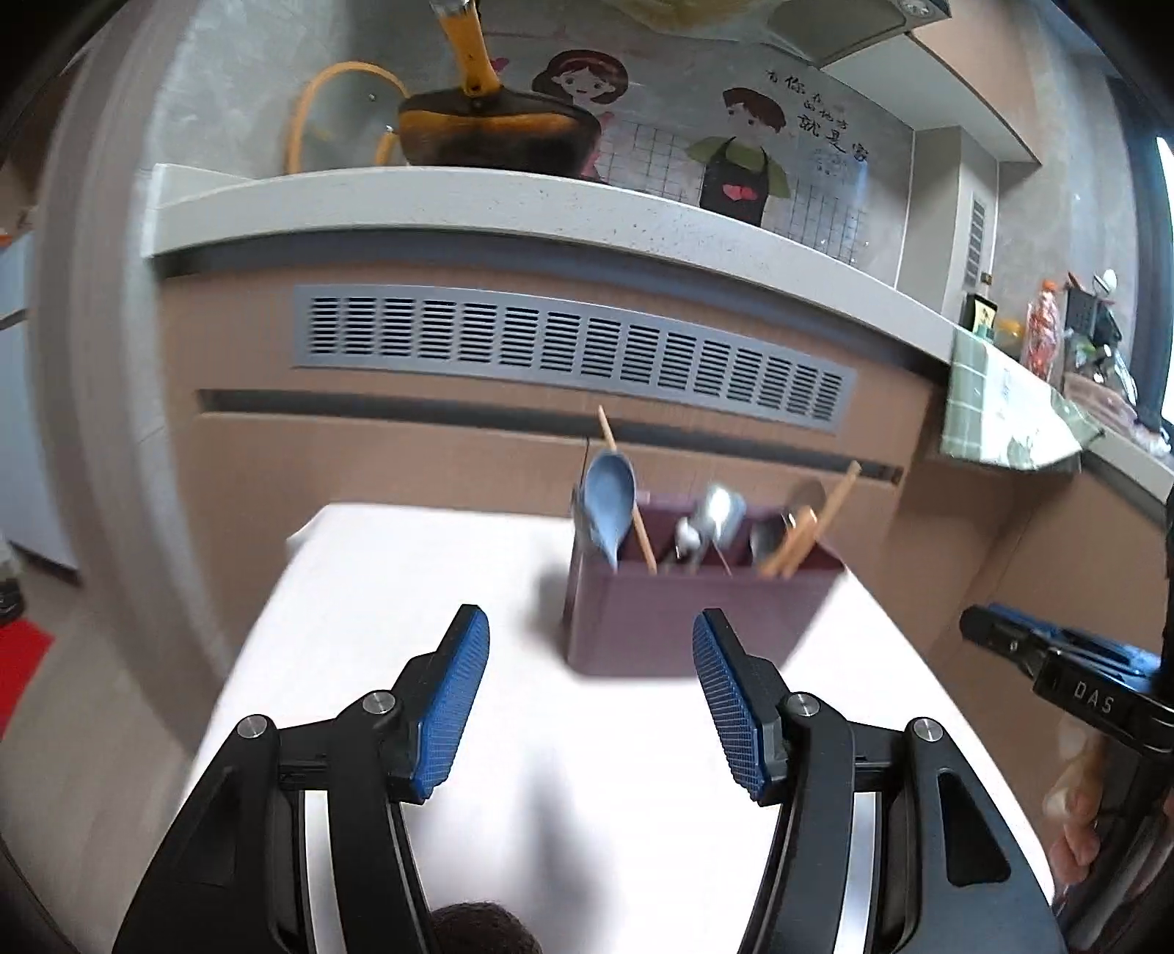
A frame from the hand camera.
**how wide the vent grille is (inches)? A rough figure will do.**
3

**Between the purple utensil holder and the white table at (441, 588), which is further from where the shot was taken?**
white table

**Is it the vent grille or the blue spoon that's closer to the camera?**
blue spoon

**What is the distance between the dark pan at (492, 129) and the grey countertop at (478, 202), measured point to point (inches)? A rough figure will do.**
9

